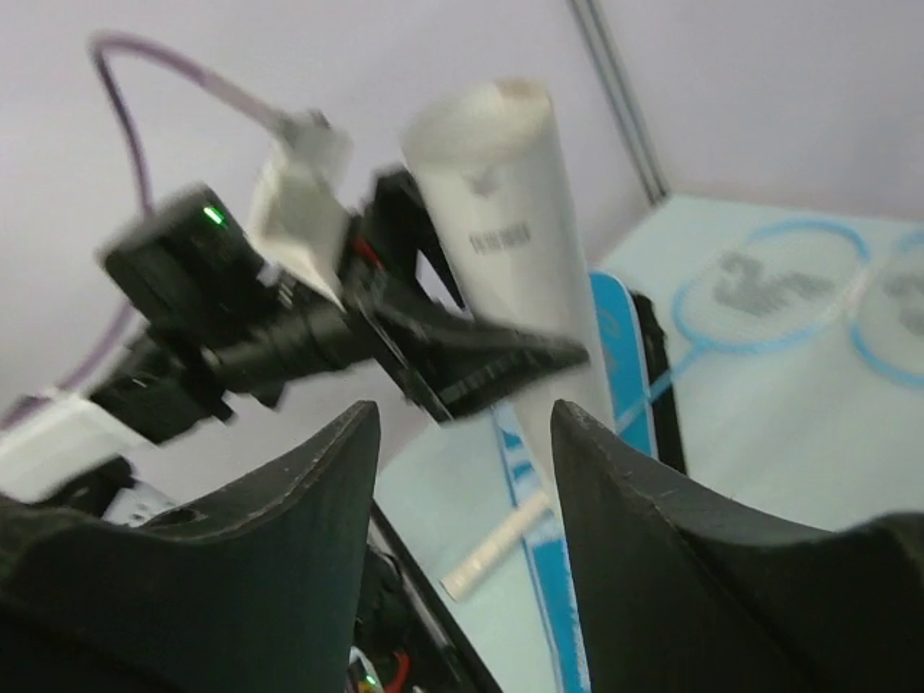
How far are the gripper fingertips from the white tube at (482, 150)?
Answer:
4.7 in
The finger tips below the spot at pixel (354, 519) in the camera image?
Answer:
no
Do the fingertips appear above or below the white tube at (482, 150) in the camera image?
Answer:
below
